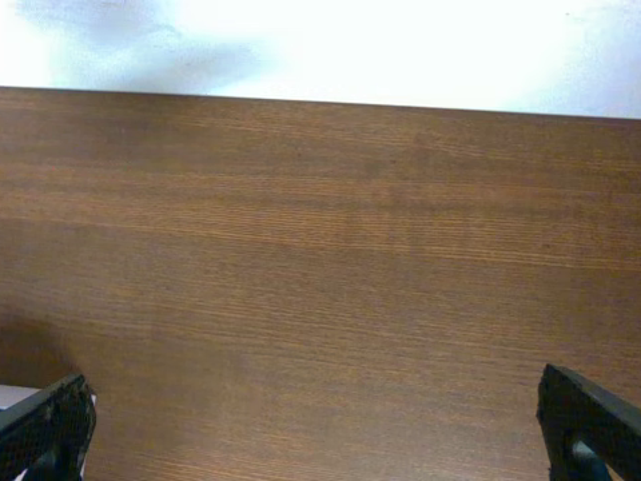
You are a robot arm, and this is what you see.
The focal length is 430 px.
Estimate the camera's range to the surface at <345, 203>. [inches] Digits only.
16.4

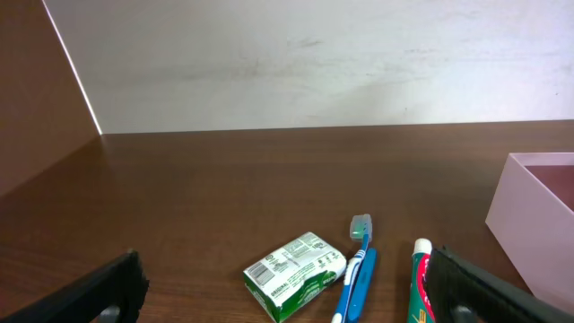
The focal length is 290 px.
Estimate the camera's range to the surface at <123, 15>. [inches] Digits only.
22.5

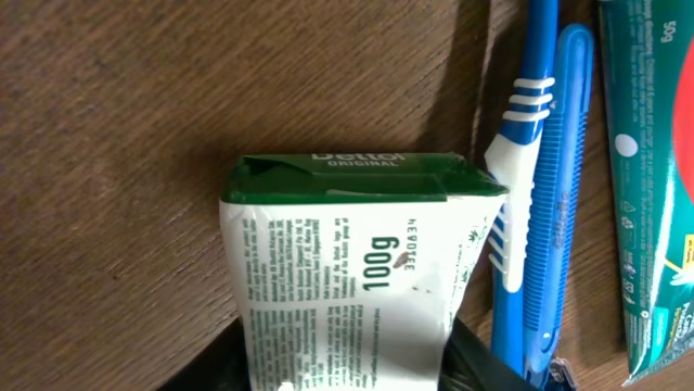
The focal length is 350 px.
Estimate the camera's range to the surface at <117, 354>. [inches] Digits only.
4.3

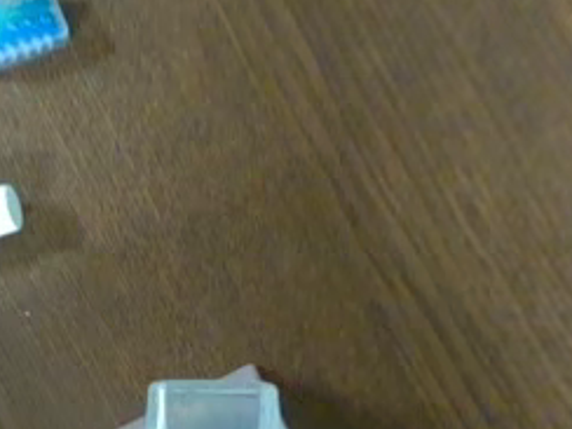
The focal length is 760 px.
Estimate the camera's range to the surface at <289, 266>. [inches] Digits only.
10.5

